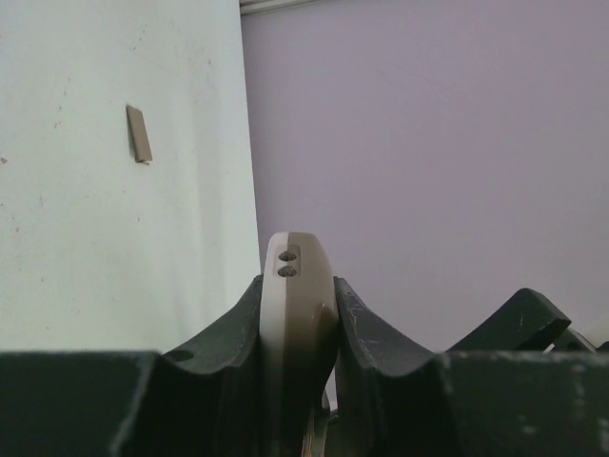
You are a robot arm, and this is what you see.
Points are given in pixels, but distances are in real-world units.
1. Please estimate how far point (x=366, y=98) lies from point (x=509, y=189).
Around 33.9 cm
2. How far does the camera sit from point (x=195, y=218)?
Around 50.5 cm
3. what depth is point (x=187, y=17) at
Around 52.4 cm
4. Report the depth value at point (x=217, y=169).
Around 58.8 cm
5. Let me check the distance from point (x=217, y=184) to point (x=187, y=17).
Around 23.9 cm
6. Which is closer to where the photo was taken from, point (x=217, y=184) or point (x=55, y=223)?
Point (x=55, y=223)
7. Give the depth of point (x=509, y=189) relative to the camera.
Around 71.9 cm
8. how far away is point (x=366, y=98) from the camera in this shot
Around 77.7 cm
